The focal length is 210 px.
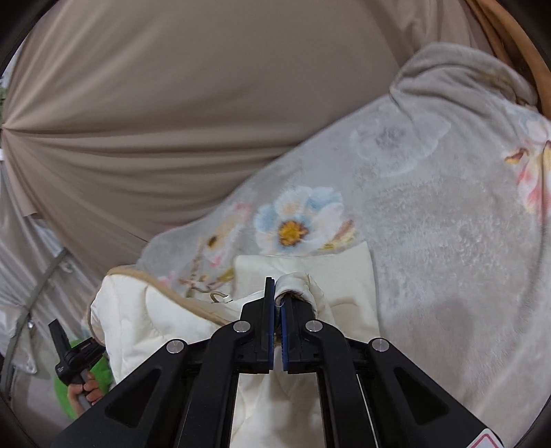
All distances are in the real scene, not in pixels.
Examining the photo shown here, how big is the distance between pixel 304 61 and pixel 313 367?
0.458m

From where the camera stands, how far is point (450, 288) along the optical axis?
15.1 centimetres

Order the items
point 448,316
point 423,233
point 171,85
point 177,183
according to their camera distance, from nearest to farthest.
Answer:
point 448,316 < point 423,233 < point 171,85 < point 177,183

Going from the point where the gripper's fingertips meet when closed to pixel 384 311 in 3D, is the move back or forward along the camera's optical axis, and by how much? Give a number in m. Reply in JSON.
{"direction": "forward", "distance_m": 0.053}

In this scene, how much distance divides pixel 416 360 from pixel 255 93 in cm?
47.9

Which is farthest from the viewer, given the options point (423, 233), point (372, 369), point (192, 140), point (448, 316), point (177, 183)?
point (177, 183)

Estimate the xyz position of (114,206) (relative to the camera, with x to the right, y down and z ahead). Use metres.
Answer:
(-0.516, -0.075, 0.520)

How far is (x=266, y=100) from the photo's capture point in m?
0.376

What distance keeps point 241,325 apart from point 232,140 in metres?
0.436

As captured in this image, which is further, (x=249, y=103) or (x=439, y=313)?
(x=249, y=103)

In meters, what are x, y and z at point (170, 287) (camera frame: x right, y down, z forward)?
(-0.281, 0.150, 0.491)

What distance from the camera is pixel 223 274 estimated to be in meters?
0.389

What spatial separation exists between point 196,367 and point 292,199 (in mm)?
333

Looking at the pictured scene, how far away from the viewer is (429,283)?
169mm

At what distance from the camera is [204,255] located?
44.6cm

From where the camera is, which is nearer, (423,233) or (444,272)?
(444,272)

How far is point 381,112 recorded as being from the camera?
34.9 centimetres

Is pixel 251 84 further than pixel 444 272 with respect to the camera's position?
Yes

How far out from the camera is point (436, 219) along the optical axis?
0.199m

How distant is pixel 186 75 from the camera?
30.0 centimetres

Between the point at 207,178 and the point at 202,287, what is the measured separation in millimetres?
267

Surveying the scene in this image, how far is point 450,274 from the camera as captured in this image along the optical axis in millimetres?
158

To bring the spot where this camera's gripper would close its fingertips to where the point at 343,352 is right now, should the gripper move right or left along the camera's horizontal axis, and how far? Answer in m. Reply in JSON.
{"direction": "right", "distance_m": 0.021}

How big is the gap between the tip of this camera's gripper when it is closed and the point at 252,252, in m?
0.240

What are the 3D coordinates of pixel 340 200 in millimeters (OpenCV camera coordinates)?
(94, -46, 314)

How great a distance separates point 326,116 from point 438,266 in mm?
387

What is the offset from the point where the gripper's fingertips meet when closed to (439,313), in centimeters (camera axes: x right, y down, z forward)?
(14.9, 4.1, 1.6)
